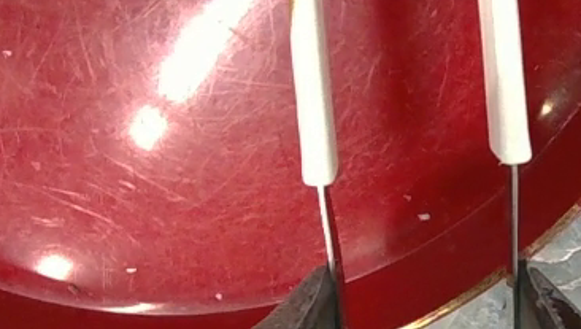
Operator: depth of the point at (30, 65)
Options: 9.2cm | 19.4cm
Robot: 19.4cm
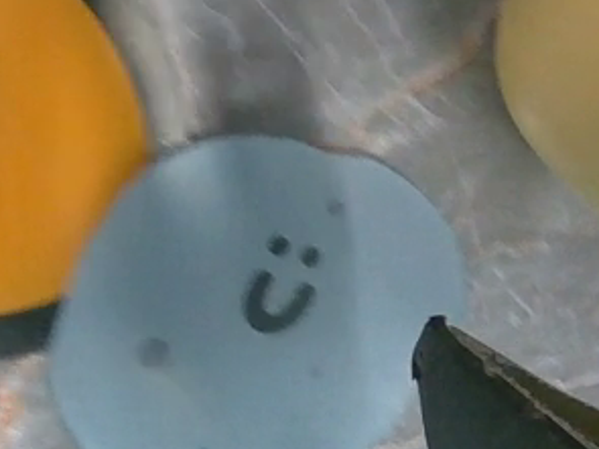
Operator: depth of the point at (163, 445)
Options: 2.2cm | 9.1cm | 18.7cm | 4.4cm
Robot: 18.7cm
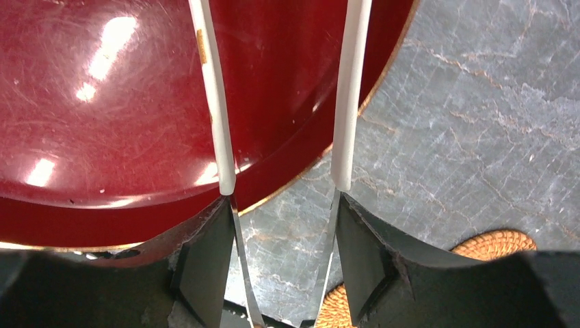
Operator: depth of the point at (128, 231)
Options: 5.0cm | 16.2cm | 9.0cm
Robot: 16.2cm
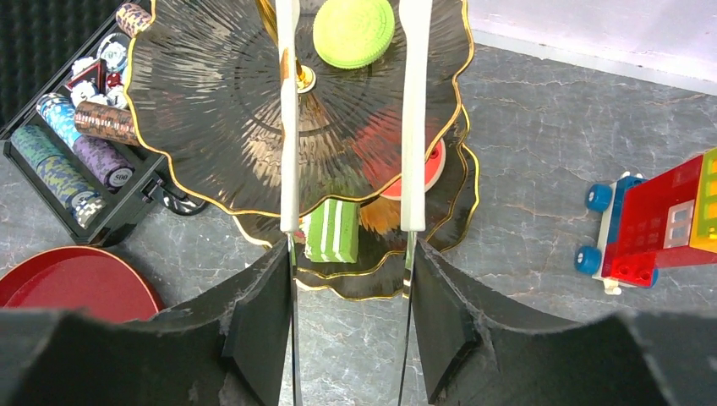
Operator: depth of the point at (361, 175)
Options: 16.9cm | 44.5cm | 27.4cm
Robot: 16.9cm
